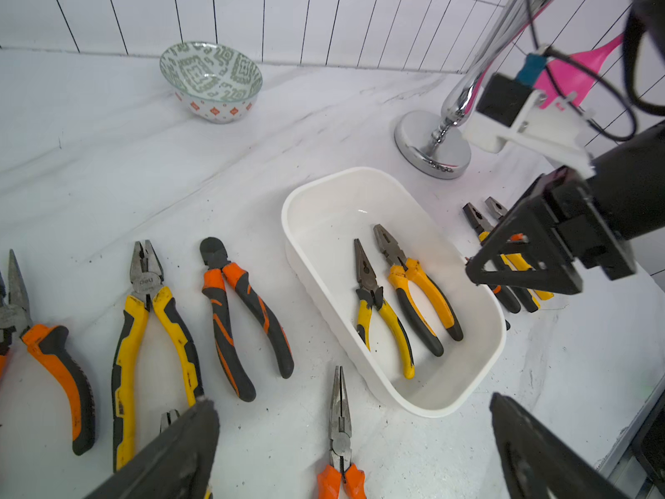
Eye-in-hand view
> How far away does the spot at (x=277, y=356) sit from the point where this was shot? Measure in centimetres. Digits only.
25
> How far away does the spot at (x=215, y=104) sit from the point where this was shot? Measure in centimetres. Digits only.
35
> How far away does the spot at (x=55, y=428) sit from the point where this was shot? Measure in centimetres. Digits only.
21
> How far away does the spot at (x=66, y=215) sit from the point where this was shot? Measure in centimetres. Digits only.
28
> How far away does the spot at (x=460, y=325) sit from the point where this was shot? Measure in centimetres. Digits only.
32
